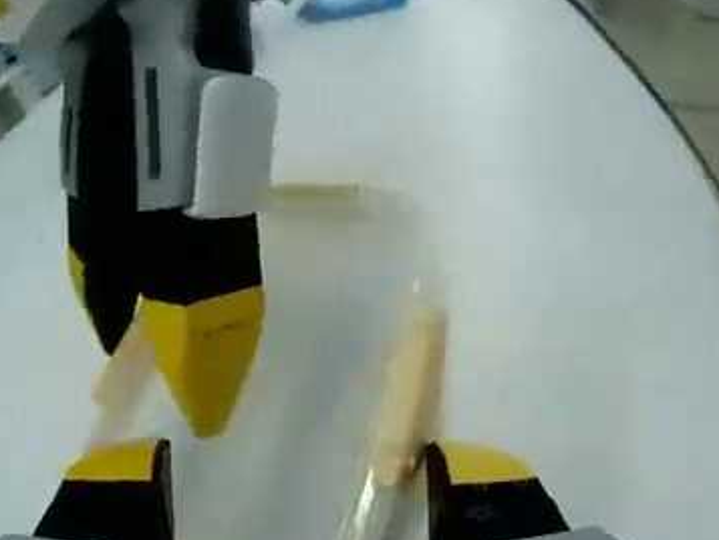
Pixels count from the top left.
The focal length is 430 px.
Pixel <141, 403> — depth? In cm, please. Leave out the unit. 21.7
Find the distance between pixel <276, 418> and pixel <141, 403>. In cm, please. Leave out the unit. 8.6
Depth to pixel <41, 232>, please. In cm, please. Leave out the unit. 37.2
